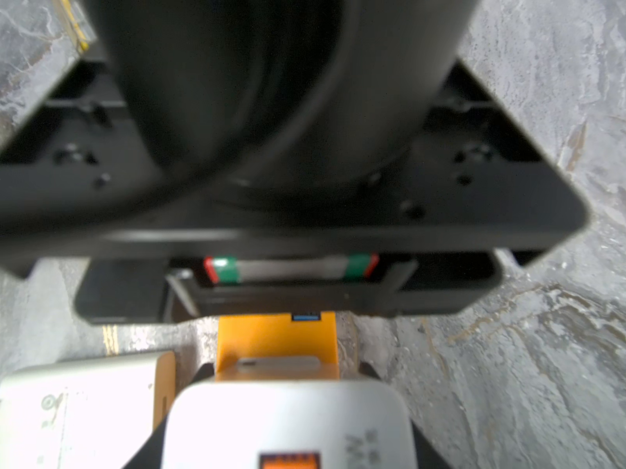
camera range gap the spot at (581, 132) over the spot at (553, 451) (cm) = 6.5
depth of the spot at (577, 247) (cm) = 18.3
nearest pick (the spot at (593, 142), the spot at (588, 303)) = spot at (588, 303)
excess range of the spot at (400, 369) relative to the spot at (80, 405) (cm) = 4.9
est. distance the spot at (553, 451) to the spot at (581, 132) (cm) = 20.0
